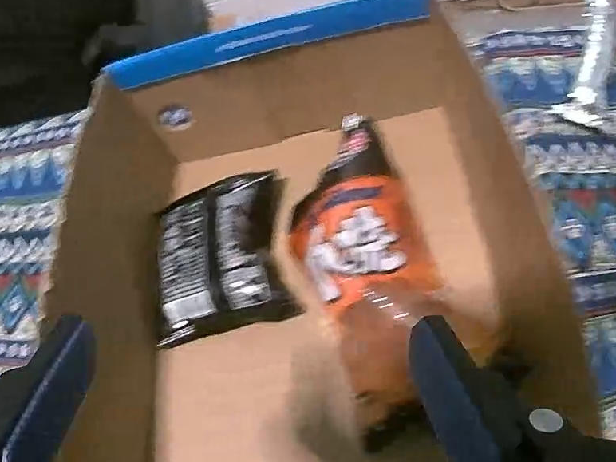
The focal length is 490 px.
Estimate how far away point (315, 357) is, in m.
0.276
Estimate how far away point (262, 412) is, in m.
0.264
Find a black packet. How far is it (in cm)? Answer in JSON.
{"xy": [219, 279], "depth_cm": 28.5}
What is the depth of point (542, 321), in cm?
17.9
